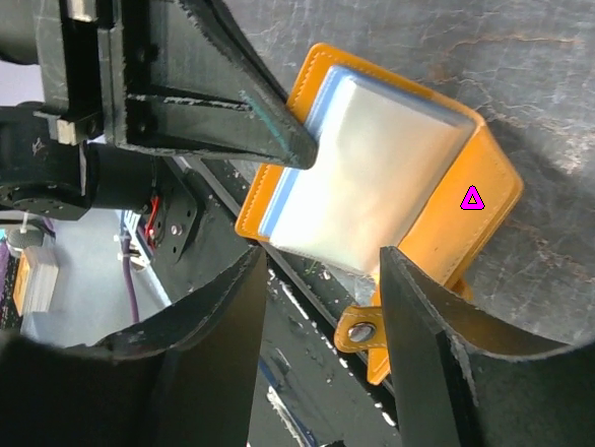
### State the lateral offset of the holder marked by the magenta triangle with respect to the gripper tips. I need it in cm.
right 6.2 cm

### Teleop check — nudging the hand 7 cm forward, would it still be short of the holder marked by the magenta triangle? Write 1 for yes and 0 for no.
0

